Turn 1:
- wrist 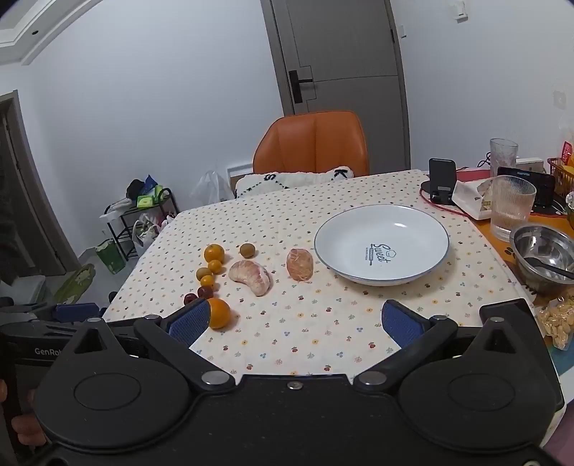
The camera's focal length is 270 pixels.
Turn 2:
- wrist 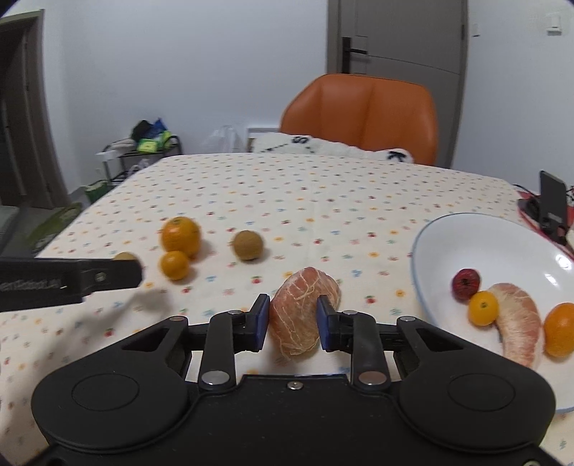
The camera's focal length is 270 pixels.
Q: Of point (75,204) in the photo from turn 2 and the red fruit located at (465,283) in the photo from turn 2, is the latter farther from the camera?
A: no
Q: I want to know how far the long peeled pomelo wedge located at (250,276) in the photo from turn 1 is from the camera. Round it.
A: 40 cm
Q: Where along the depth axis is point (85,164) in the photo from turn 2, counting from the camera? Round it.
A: 187 cm
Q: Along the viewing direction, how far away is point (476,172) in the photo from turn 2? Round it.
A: 124 cm
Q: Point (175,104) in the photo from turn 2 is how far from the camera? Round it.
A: 155 cm
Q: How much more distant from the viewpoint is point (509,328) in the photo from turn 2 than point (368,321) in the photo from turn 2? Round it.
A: 4 cm
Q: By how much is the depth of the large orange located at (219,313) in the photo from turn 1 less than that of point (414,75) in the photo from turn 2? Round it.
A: 95 cm
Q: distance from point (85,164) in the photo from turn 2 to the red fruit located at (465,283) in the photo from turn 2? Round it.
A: 278 cm
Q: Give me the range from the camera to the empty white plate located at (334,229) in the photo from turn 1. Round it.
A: 45 cm
